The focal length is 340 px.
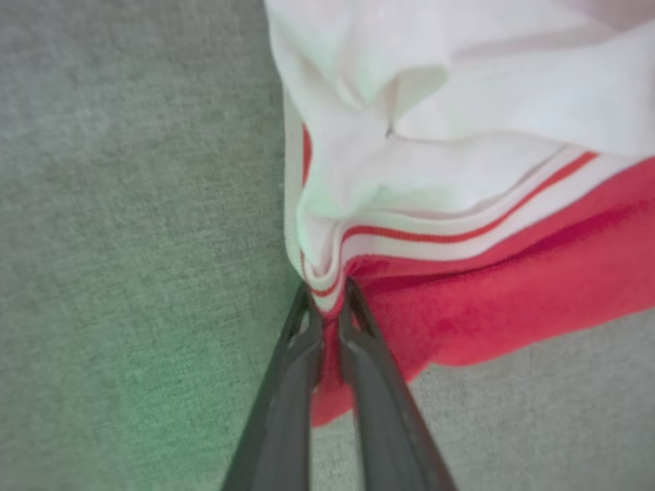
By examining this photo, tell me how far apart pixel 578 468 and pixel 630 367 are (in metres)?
0.052

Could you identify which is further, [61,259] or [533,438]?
[533,438]

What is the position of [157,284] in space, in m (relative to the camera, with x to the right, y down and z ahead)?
(-0.052, 0.012, 0.103)

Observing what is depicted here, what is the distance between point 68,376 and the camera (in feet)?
0.341

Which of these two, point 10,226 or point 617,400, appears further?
point 617,400

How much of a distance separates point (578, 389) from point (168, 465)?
0.518 feet

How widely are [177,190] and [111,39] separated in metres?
0.046

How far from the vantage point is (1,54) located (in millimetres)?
89

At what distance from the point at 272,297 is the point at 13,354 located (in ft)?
0.267

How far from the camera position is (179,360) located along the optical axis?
0.108m

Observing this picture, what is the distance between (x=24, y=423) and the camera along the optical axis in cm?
10.5

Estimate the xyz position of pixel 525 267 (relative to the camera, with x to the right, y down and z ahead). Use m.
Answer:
(0.065, 0.007, 0.110)

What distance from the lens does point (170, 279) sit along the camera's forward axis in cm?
10.3

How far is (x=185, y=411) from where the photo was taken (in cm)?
11.1

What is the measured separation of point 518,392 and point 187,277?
129 mm

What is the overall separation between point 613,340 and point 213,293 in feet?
0.499

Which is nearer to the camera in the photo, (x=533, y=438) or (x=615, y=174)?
(x=615, y=174)

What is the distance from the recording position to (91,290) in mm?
101

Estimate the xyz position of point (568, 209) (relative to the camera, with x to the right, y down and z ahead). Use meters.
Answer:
(0.080, -0.012, 0.109)

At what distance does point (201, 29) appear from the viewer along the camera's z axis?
9.4 cm

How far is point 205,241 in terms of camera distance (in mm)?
102
